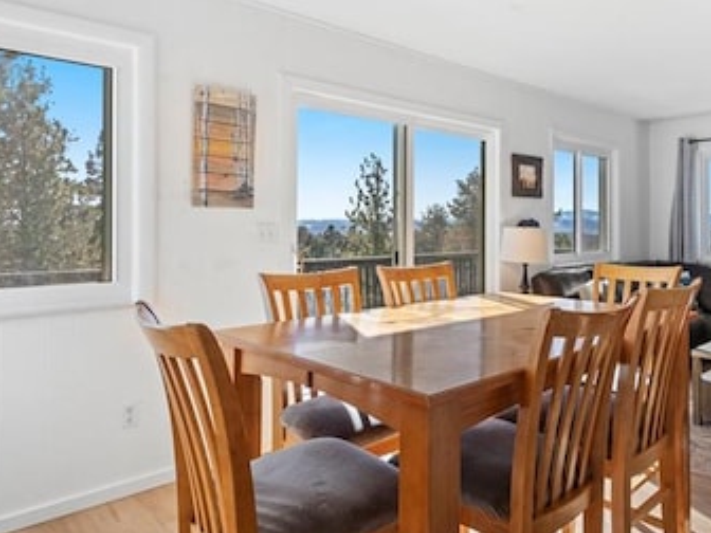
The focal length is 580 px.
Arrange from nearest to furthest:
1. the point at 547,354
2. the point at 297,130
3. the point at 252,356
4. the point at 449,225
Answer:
the point at 547,354 < the point at 252,356 < the point at 297,130 < the point at 449,225

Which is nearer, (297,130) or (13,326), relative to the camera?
(13,326)

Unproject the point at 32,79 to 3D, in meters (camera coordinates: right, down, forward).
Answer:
(-1.37, -0.84, 2.84)

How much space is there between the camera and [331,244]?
3778 millimetres

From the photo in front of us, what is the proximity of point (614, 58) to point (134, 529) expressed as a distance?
3.90 m

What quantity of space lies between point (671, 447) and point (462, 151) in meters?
2.99

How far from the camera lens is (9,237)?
9.31ft

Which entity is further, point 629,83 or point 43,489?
point 629,83

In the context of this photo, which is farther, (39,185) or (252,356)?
(39,185)

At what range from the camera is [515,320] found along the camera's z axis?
2.09 metres

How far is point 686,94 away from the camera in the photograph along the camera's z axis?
15.2 ft

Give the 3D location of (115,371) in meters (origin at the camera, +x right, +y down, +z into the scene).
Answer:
(-1.06, 0.47, 3.00)

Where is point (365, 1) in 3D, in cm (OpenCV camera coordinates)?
(7, -143, 305)

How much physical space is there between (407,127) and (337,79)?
2.23 ft

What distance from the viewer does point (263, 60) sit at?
329 cm

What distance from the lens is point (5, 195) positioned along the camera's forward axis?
2.82m

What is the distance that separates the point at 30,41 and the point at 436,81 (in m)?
2.36

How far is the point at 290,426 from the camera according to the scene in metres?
2.07

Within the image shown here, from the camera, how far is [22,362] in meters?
2.81

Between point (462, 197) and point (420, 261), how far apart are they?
2.25ft

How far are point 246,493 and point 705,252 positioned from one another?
591 centimetres

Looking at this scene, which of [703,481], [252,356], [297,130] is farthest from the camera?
[297,130]

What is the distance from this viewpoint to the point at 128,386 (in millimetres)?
3028
